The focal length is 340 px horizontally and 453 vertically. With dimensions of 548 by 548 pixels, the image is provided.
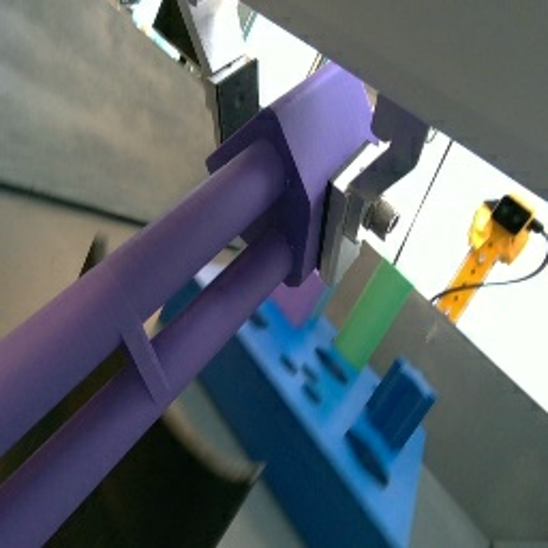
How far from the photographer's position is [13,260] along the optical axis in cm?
23.8

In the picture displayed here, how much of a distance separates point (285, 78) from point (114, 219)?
2922 millimetres

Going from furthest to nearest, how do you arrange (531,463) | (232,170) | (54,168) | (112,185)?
(531,463), (112,185), (54,168), (232,170)

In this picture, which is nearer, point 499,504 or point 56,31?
point 56,31

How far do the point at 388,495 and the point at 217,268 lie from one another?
203 mm

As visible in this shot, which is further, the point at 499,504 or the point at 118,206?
the point at 499,504

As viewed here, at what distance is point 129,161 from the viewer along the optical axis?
0.404 m

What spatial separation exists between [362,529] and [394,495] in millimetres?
47

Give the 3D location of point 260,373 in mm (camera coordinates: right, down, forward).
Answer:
(-6, 56, 252)

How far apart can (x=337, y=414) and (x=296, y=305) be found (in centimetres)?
10.6

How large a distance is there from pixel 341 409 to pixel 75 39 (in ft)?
1.298

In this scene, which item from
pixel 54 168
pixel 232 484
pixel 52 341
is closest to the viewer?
pixel 52 341

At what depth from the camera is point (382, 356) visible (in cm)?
51.4

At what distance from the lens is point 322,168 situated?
0.106 m

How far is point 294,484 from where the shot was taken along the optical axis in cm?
23.5

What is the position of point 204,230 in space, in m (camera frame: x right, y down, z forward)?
(-0.017, -0.009, 0.091)

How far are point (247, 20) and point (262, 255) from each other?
12.288 ft

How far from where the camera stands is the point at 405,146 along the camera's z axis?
0.295 ft

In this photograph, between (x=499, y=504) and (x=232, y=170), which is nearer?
(x=232, y=170)

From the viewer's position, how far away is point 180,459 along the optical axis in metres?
0.139

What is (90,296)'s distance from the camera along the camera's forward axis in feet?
0.253

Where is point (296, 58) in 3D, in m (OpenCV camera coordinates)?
(0.255, -1.436, 2.955)

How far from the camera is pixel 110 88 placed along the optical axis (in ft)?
1.285
